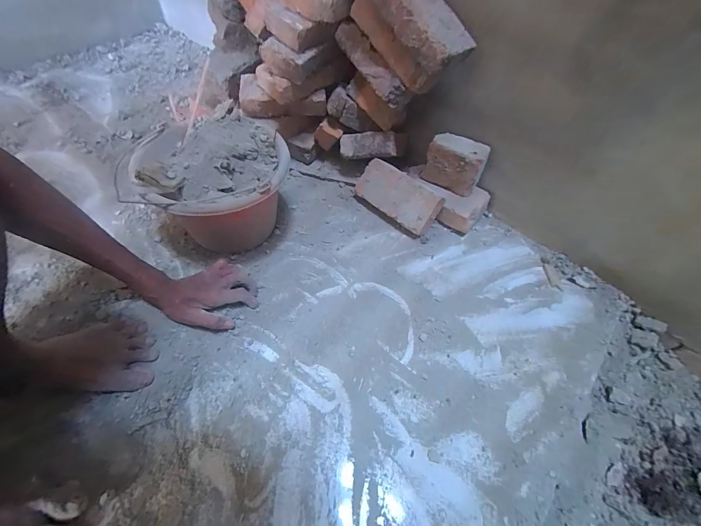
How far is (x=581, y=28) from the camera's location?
1.520 ft

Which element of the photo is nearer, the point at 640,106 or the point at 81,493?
the point at 81,493

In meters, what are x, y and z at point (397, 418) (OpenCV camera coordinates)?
(0.068, 0.223, 0.469)

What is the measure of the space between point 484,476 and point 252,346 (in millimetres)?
373

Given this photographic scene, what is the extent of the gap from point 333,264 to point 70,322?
0.431 meters

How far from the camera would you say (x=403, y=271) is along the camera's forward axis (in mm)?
612

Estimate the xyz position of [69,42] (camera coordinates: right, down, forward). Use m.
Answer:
(-0.837, -0.659, 0.975)

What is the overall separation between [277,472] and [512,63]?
0.713 meters

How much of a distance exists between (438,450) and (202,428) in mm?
324

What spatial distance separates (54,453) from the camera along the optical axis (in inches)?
16.53

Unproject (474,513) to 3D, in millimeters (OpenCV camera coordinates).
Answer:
(155, 313, 409)

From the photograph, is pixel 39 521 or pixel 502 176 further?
pixel 502 176

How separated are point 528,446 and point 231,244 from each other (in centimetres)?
57.8

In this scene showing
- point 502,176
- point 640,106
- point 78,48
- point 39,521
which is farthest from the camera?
point 78,48

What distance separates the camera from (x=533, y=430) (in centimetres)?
46.8

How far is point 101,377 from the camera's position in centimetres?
44.7

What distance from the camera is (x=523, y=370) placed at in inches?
20.40

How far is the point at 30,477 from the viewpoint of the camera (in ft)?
1.324

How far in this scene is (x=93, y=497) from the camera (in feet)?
1.284

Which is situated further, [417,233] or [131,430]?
[417,233]

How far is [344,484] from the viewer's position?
0.422 m

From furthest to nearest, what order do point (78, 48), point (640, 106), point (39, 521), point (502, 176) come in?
point (78, 48) > point (502, 176) > point (640, 106) > point (39, 521)

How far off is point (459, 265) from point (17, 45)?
1.320m
